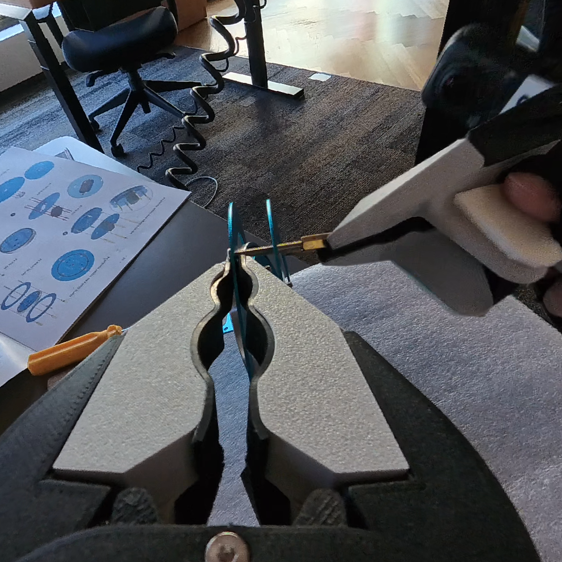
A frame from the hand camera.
Point (311,90) has a depth from the camera of 6.8 ft.
The vector from point (481,36) to point (169,118) has a length of 6.9 ft.
A straight line from point (472,476) to point (311,90) would be 7.4 ft long.
The straight-line distance between point (340,4) and point (554,388) is 11.1 ft.
The distance from the camera to point (340,4) comes out to 9.5 ft.
Checking point (169,118) against point (367,3), the one with less depth is point (169,118).
The depth of point (554,388) is 0.7 ft.
The image puts point (481,36) at a depth of 0.7 ft.
